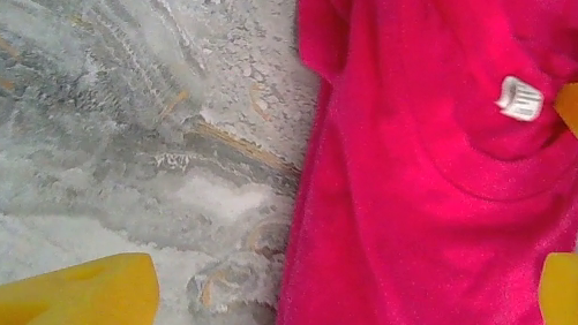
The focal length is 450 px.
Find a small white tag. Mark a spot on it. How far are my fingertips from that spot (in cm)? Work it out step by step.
Where the fingertips would meet: pixel (347, 279), depth ≈ 9.3 cm
Small white tag: pixel (522, 99), depth ≈ 22.9 cm
Forward = object depth - fingertip depth = 22.9 - 9.3 = 13.6 cm
Right of the fingertips ≈ 9.0 cm
Down from the fingertips ≈ -4.0 cm
Straight-line distance = sqrt(forward^2 + right^2 + down^2) = sqrt(13.6^2 + 9.0^2 + (-4.0)^2) = 16.8 cm
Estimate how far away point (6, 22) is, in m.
0.135
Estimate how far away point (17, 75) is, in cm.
13.7
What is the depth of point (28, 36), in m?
0.138
